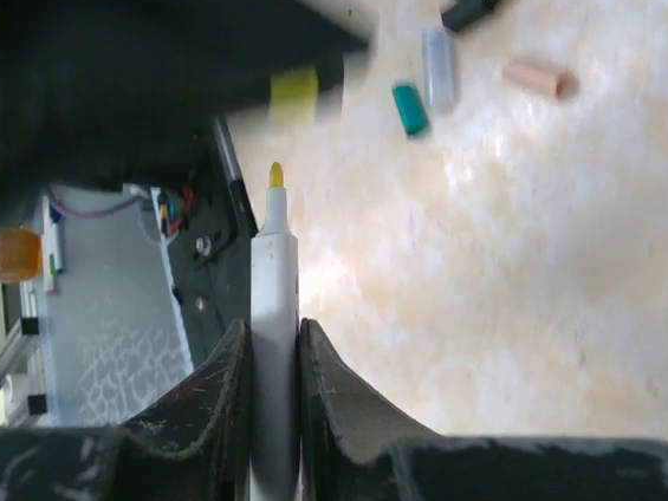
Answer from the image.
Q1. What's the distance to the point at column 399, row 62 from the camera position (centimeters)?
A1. 31.0

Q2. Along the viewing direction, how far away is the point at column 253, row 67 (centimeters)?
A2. 12.5

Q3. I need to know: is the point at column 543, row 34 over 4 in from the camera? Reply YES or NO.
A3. YES.

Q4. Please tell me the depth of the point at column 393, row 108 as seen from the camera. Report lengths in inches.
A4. 12.3

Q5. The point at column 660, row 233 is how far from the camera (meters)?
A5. 0.215

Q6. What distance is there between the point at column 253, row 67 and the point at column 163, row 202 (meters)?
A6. 0.379

